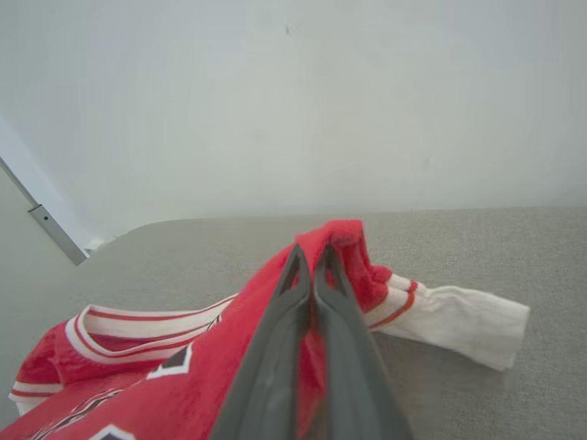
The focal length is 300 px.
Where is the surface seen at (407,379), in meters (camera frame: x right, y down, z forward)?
(0.075, 0.105, 0.181)

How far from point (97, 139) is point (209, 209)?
332mm

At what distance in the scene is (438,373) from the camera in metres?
0.177

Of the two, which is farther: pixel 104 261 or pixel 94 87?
pixel 94 87

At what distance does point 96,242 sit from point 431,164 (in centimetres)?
110.6

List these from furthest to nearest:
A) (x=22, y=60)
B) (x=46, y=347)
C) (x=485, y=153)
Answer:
(x=22, y=60), (x=485, y=153), (x=46, y=347)

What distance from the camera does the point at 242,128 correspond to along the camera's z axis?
580 millimetres

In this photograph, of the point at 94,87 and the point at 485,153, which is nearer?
the point at 485,153

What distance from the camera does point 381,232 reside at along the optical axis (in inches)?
13.27

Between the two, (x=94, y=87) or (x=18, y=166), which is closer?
(x=94, y=87)

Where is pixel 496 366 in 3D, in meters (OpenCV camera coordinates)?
(0.126, 0.091, 0.164)

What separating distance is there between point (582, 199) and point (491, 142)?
0.515ft

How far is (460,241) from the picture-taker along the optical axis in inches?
11.03

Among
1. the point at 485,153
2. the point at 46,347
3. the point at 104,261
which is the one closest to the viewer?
the point at 46,347

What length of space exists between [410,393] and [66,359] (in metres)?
0.243

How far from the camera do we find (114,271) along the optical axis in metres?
0.454

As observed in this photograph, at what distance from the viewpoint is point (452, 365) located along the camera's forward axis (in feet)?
0.585

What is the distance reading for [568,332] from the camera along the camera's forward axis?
168mm

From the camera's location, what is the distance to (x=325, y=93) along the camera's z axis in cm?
47.8

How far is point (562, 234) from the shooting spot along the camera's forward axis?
0.244 metres

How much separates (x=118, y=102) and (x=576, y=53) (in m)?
0.800

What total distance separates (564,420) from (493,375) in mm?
40

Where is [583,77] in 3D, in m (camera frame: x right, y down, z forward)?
(0.346, -0.173, 0.321)
